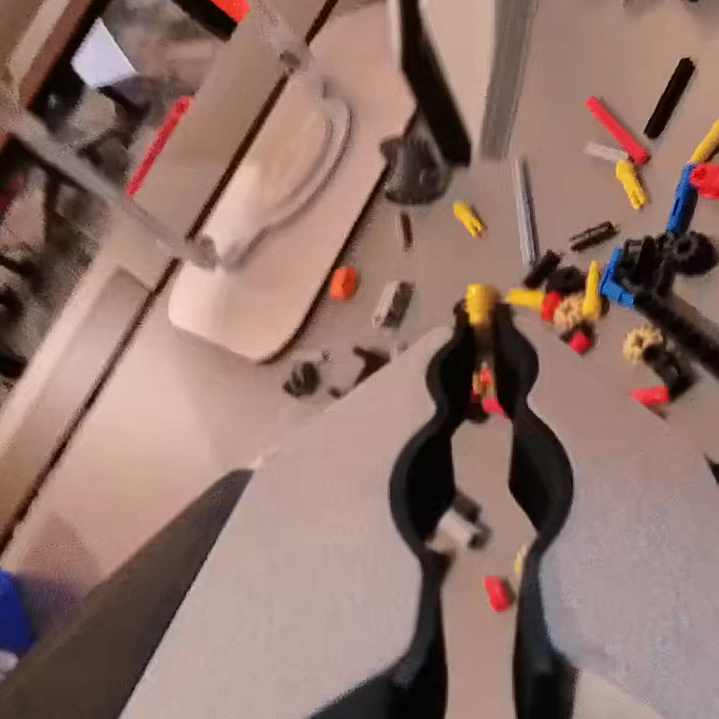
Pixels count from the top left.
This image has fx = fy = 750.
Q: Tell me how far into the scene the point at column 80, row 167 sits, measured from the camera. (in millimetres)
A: 374 mm.
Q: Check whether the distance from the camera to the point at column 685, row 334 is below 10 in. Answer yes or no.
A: Yes.
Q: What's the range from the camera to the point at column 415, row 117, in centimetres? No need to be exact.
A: 38 cm.
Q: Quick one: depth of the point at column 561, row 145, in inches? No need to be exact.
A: 11 in.
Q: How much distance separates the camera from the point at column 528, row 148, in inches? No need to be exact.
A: 12 in.
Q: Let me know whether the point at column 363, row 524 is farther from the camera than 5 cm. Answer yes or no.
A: Yes.
